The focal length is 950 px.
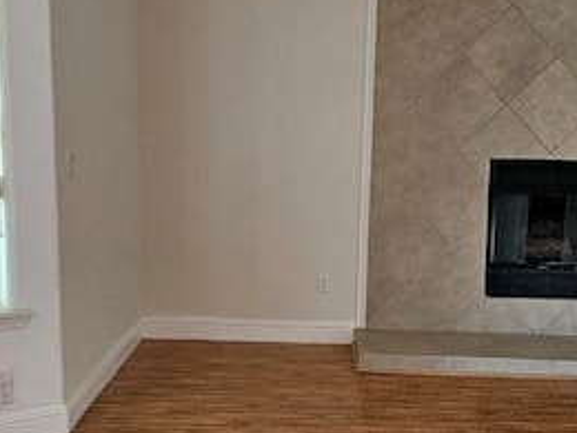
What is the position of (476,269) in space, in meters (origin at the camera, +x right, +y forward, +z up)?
(1.19, 5.95, -0.34)

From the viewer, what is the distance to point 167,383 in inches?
201

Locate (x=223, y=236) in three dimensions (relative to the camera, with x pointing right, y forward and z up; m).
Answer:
(-0.41, 6.05, -0.13)

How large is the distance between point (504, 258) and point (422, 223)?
581mm

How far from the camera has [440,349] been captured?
5474 millimetres

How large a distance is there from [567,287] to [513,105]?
1207mm

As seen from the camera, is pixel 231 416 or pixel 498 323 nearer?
pixel 231 416

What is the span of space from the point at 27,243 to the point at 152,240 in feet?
6.50

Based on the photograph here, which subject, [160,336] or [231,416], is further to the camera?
[160,336]

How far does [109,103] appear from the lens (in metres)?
5.18

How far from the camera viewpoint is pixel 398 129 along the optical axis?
19.4 feet

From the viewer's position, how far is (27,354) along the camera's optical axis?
4119mm

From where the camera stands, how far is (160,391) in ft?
16.2

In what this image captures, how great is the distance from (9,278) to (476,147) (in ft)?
9.99

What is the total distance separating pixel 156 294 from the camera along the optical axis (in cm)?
611

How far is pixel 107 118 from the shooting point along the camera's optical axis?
5.13 meters

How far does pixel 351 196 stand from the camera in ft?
19.6

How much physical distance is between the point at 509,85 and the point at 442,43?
1.58ft

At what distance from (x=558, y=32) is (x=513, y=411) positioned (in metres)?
2.45

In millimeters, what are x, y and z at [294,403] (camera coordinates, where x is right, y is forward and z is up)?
(28, 4743, -947)

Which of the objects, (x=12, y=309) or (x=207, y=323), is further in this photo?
(x=207, y=323)
